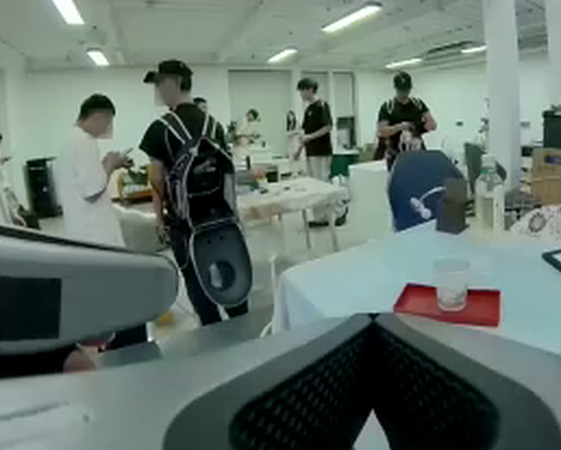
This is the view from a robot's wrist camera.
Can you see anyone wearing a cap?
Yes, more than one person.
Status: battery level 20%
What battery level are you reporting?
My battery level is 20%.
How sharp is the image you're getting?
It is rather blurry and low in detail.
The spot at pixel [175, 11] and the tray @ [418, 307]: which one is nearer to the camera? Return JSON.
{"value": "tray @ [418, 307]"}
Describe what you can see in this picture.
A bright indoor room with several people standing around cloth-covered tables, seen past dark gripper jaws in the foreground.
